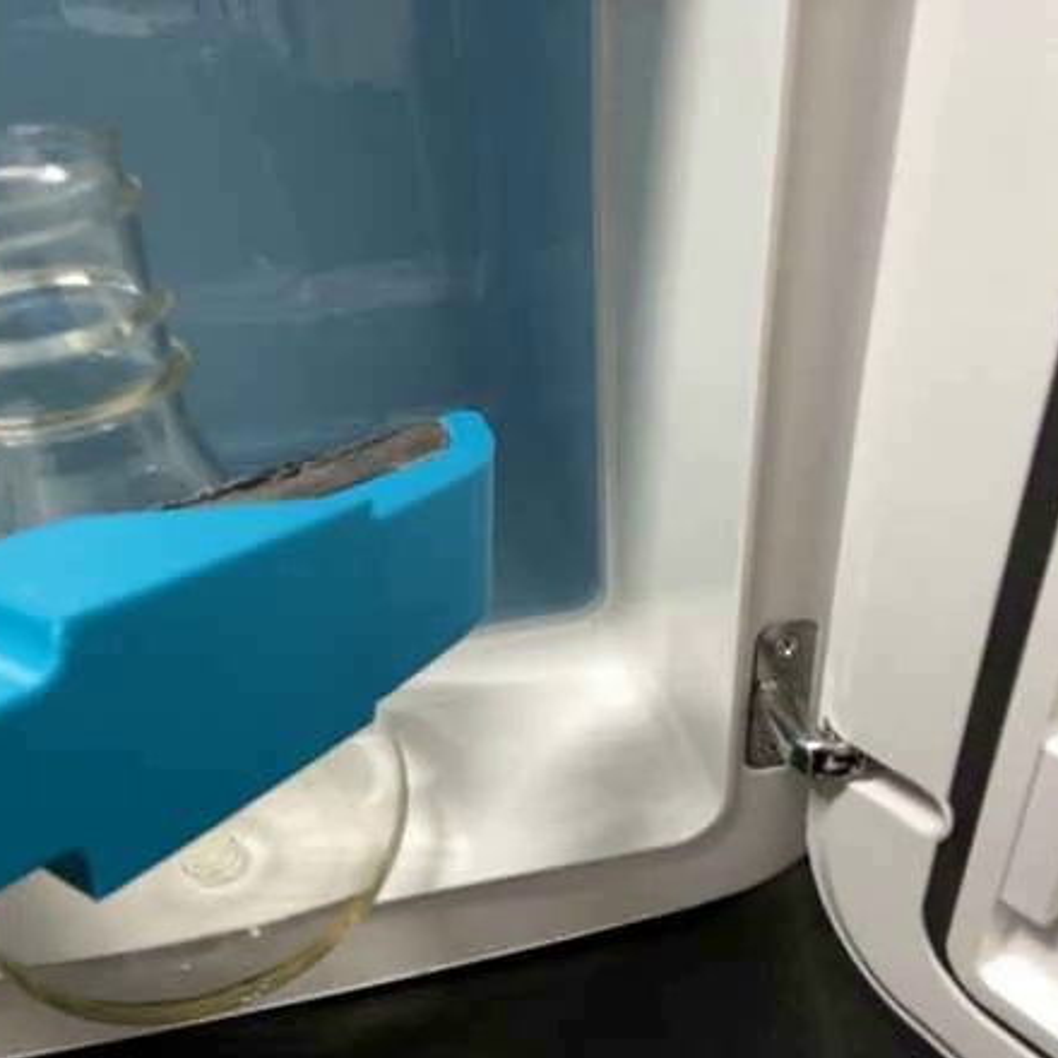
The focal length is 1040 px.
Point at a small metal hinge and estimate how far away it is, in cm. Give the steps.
Location: (782, 732)
Opposite edges: (805, 621), (805, 775)
Span in pixels = 775 - 621 = 154 px
Actual span ~ 2.8 cm
Depth = focal length * actual span / span in pixels = 1040 * 2.8 / 154 = 18.9 cm
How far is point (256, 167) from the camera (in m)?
0.316
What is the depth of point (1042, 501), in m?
0.138
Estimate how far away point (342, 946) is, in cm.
21.4
